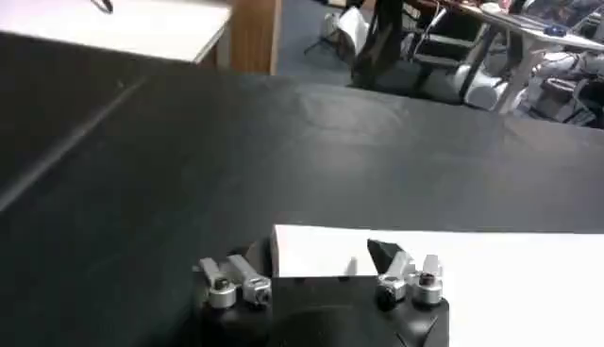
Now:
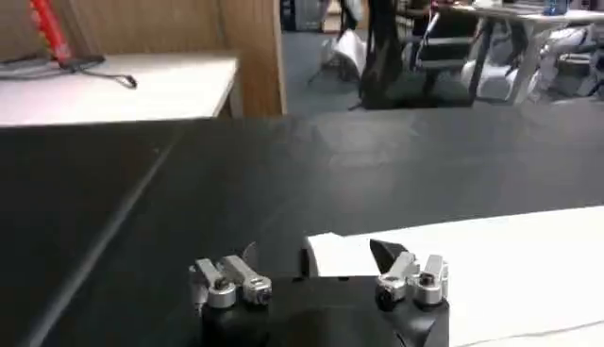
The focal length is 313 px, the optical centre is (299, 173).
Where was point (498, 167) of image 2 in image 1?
[476, 170]
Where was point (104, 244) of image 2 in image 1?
[38, 174]
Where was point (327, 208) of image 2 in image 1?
[296, 180]
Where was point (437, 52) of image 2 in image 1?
[436, 48]
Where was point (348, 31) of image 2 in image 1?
[353, 8]
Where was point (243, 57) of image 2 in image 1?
[239, 6]
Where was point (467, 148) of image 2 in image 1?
[449, 146]
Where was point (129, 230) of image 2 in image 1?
[72, 164]
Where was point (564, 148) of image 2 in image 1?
[540, 164]
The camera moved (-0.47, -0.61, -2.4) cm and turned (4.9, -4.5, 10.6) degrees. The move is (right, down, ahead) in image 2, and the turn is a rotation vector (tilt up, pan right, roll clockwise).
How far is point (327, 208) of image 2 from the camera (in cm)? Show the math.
Same point in image 1: (296, 180)
Lens distortion: small
Corrected for the turn = (296, 180) rotated by (-4.9, 4.5, -10.6) degrees = (324, 205)
Parallax in x = 324 - 327 = -3 px, too small to triangulate
Estimated depth ≈ 33.4 cm
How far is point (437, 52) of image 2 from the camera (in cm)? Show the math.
Same point in image 1: (436, 48)
Lens distortion: small
Corrected for the turn = (436, 48) rotated by (-4.9, 4.5, -10.6) degrees = (438, 49)
Parallax in y = 49 - 52 = -3 px, too small to triangulate
Estimated depth ≈ 385.8 cm
